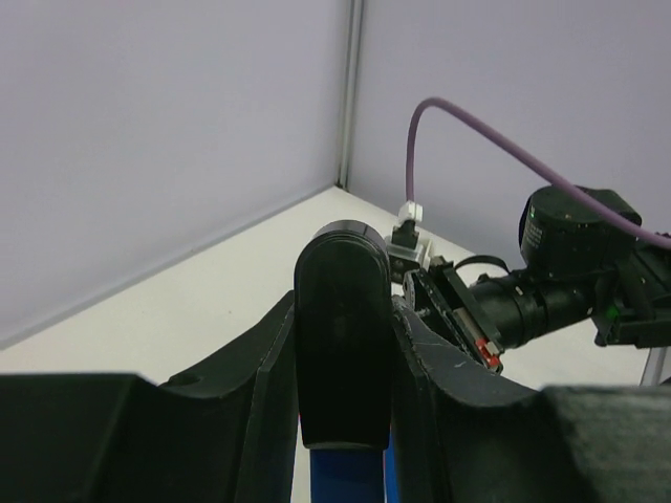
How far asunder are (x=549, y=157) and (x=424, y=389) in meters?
0.758

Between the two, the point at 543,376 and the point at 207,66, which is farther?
the point at 207,66

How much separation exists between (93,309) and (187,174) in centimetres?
26.9

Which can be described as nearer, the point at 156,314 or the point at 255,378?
the point at 255,378

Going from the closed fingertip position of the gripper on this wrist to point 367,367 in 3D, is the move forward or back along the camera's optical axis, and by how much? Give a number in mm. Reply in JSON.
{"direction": "back", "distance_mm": 37}

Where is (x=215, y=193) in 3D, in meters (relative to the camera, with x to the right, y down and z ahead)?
(-0.241, -0.113, 0.788)

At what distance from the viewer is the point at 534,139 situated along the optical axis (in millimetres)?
723

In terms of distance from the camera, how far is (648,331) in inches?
12.00

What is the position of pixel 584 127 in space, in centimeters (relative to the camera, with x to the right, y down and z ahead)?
(39.9, -20.5, 66.4)

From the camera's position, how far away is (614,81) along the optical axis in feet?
2.012

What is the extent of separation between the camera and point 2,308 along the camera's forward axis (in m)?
0.582

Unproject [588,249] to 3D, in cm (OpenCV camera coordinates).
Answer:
(18.2, -0.2, 29.8)

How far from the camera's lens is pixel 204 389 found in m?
0.065

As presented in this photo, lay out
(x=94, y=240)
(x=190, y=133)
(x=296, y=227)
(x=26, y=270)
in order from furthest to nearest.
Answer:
(x=296, y=227) → (x=190, y=133) → (x=94, y=240) → (x=26, y=270)

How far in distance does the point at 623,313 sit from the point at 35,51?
66.3cm

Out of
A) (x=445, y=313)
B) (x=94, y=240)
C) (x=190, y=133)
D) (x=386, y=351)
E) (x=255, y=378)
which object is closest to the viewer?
(x=255, y=378)

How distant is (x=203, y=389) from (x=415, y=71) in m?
0.860

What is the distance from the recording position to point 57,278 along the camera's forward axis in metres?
0.623

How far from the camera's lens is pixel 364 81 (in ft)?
2.969

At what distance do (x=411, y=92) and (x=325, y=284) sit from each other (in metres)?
0.822

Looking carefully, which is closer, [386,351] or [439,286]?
[386,351]

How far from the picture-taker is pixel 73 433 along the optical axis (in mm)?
32

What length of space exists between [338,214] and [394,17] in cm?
41.1

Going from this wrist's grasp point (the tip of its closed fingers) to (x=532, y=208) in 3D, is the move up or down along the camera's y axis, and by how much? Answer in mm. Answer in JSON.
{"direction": "up", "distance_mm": 52}

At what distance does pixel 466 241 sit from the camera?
35.69 inches

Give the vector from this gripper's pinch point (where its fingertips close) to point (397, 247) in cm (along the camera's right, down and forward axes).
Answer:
(5.1, -2.3, 22.2)

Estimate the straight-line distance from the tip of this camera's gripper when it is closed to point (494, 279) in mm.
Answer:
227
